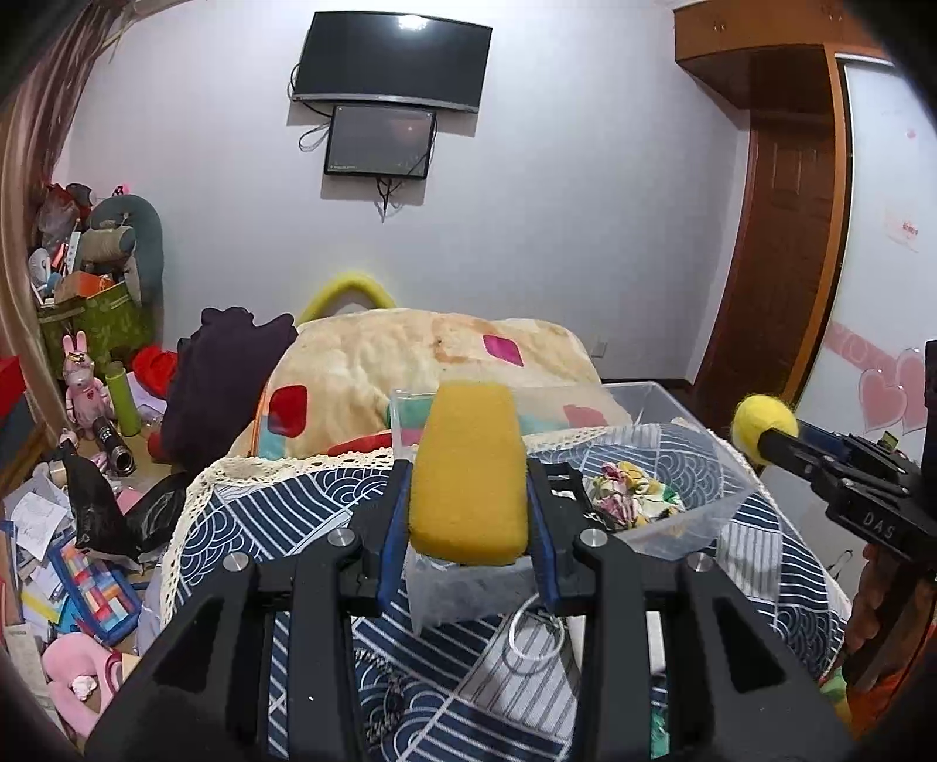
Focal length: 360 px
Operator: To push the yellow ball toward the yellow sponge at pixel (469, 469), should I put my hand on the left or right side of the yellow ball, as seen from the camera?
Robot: Right
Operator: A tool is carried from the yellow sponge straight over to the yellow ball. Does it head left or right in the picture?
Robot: Right
